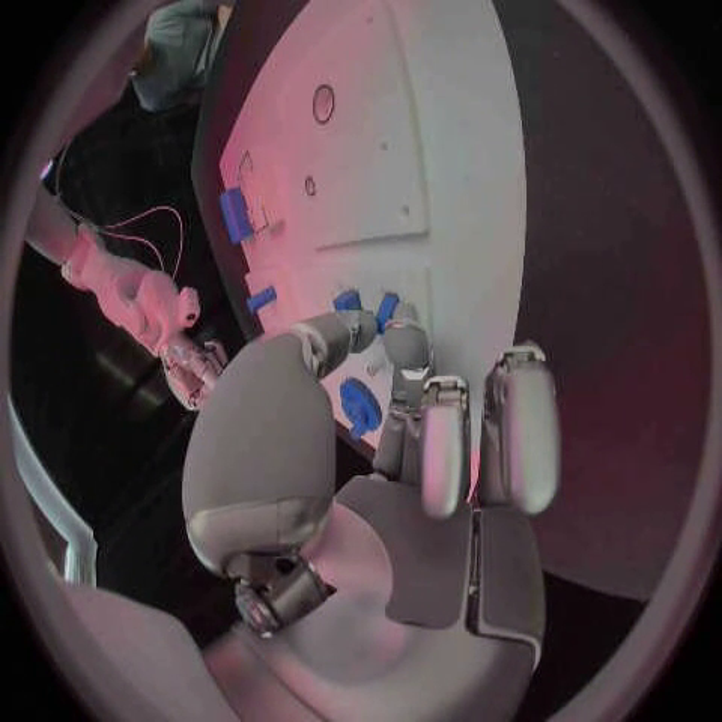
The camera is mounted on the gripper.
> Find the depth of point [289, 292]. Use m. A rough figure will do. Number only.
0.24
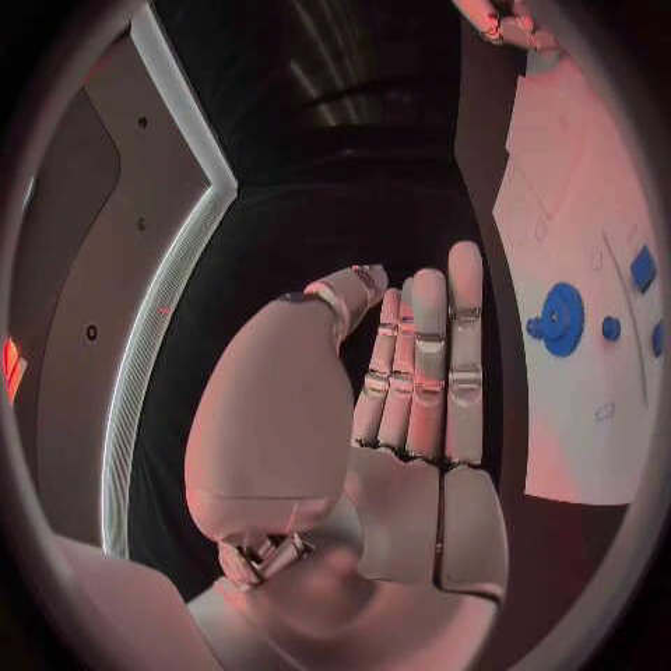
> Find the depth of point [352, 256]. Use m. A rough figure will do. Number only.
0.74
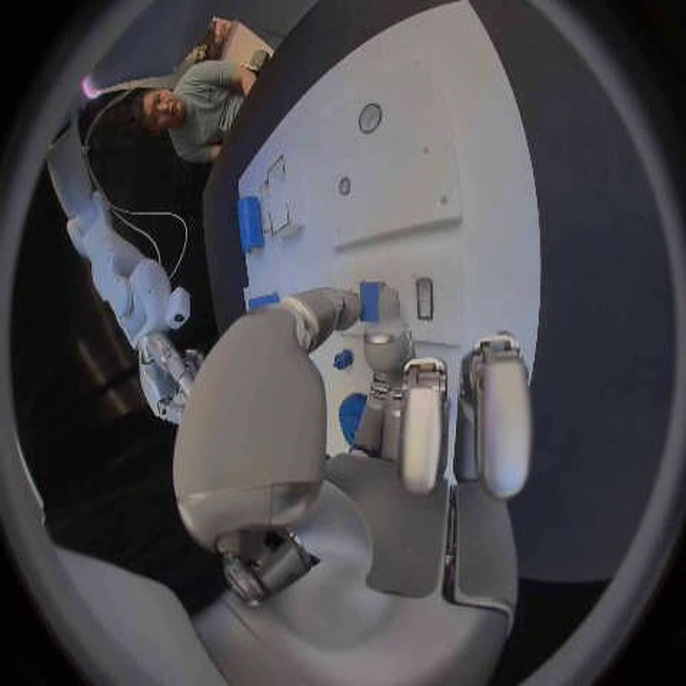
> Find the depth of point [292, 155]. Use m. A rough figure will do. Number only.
0.17
